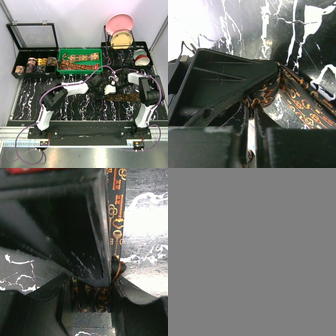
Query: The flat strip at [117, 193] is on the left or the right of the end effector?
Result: right
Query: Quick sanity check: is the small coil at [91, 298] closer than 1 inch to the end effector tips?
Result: no
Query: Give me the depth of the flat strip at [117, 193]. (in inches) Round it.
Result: 4 inches
